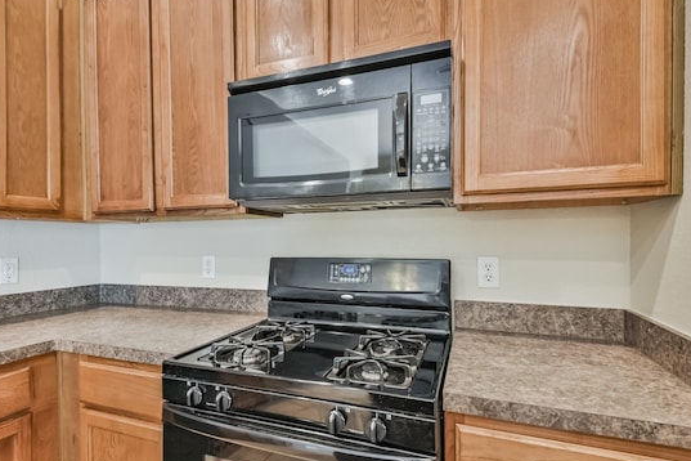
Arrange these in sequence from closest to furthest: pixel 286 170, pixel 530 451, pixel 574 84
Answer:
1. pixel 530 451
2. pixel 574 84
3. pixel 286 170

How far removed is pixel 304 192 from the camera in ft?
4.25

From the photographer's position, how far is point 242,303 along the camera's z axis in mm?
1816

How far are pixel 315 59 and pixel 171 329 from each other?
1.15 meters

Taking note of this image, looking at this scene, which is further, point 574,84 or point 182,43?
point 182,43

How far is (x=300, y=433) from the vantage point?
3.18 feet

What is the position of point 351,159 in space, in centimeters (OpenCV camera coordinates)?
(2, -23, 124)

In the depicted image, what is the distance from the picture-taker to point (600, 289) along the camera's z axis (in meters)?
1.35

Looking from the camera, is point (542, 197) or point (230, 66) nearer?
point (542, 197)

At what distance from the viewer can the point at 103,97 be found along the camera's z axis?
1715mm

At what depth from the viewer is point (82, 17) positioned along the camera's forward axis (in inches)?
69.0

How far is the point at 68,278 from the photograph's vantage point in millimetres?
1967

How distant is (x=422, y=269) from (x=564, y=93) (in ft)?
2.38

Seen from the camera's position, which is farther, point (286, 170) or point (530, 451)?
point (286, 170)

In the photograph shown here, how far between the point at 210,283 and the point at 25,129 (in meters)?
0.99

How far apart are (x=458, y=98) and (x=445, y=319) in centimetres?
77

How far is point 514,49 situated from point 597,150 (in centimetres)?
36

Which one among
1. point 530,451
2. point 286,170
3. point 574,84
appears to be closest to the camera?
point 530,451

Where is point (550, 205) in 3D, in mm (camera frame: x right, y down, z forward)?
(648, -79, 1265)

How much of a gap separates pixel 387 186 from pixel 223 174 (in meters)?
0.69

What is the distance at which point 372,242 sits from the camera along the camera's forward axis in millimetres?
1630

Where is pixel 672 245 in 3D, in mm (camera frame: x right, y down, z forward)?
(852, 40, 1050)

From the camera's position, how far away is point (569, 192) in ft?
3.57
